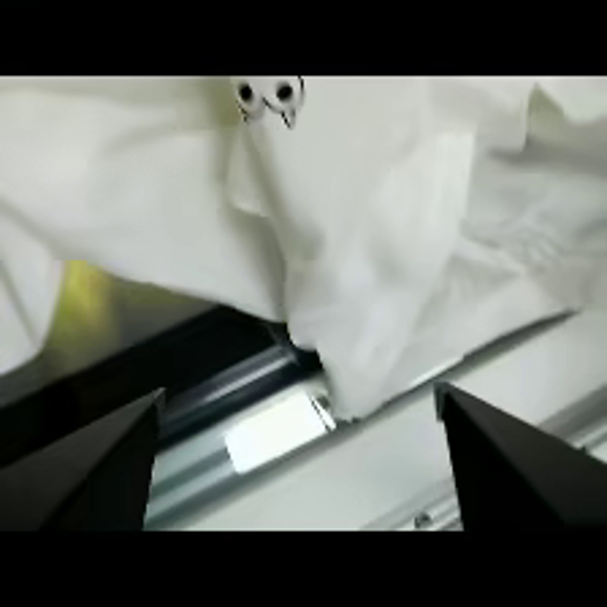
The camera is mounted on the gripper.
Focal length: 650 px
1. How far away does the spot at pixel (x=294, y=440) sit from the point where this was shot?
13.2 centimeters.
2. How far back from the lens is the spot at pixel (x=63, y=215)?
About 30.4 centimeters from the camera.
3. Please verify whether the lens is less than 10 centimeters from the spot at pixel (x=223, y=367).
No.
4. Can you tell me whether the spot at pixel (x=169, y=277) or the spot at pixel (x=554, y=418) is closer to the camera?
That would be the spot at pixel (x=169, y=277).
